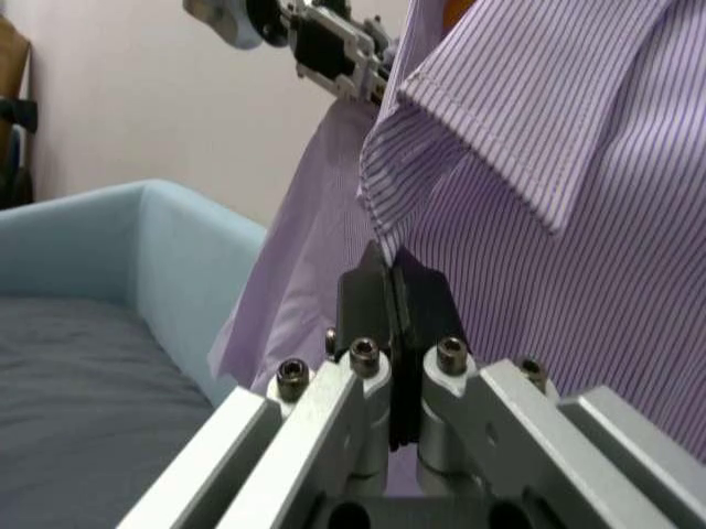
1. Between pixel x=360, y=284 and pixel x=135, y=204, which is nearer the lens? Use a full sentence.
In this photo, of pixel x=135, y=204 and pixel x=360, y=284, the one closer to the camera is pixel x=360, y=284.
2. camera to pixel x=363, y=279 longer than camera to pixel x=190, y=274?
No
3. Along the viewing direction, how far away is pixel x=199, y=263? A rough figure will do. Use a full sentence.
In this image, the depth of pixel x=199, y=263 is roughly 42 inches.
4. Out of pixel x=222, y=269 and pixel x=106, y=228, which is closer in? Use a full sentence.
In the comparison between pixel x=222, y=269 and pixel x=106, y=228, the closer to the camera is pixel x=222, y=269.
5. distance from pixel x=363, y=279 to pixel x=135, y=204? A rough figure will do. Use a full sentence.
Measured in 3D, the distance from pixel x=363, y=279 to pixel x=135, y=204 is 54 inches.
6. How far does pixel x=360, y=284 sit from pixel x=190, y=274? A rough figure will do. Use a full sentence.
The direct distance between pixel x=190, y=274 and pixel x=360, y=284 works out to 42 inches.
